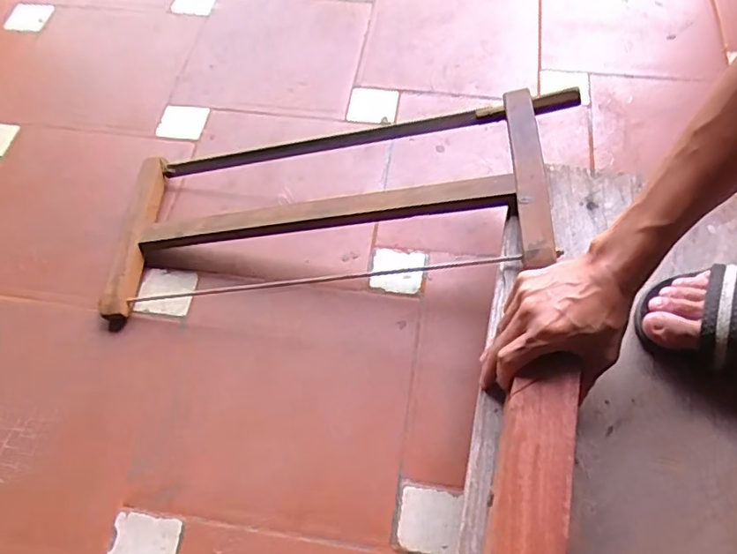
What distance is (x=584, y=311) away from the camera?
0.462 m

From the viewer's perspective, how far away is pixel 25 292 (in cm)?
75.1

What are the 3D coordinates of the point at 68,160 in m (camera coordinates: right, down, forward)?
(-0.468, -0.181, 0.868)

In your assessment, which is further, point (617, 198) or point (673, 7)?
point (673, 7)

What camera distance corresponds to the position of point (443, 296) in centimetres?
71.9

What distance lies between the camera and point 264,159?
76.8 centimetres

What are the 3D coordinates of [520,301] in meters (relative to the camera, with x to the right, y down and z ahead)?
(0.132, 0.021, 0.483)

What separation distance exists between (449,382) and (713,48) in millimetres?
779

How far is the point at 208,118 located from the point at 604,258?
2.199 feet

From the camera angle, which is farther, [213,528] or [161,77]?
[161,77]

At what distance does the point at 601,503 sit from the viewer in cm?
48.0

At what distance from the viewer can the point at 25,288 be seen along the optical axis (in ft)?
2.471

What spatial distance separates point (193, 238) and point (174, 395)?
0.660 feet

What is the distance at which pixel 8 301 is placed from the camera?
29.26 inches

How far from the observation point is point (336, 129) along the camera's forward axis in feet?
2.799

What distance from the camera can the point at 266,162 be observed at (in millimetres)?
773

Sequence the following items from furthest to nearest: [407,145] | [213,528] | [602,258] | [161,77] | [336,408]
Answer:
[161,77] > [407,145] > [336,408] > [213,528] > [602,258]

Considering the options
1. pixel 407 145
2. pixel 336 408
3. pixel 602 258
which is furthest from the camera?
pixel 407 145

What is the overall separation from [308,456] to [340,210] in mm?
287

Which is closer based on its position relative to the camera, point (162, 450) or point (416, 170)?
point (162, 450)

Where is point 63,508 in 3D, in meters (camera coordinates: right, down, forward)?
(-0.334, 0.254, 0.611)

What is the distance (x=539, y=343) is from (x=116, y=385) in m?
0.509

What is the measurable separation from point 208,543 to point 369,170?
529mm
